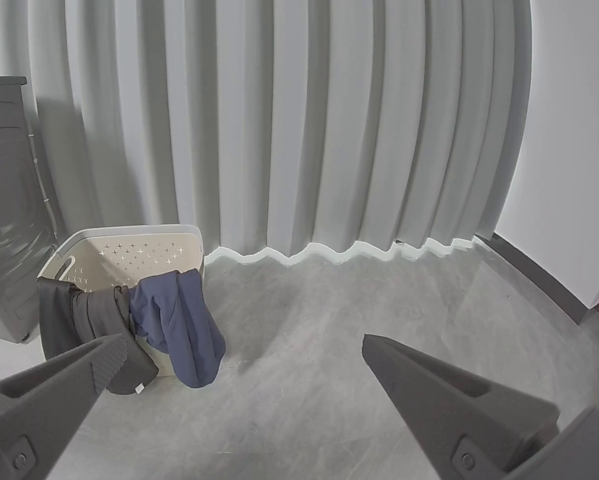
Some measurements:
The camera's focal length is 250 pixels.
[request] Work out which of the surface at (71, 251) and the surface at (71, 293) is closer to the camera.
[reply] The surface at (71, 293)
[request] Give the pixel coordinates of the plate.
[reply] No plate visible
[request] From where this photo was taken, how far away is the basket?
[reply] ~24.6in
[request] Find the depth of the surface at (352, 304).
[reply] ~37.2in
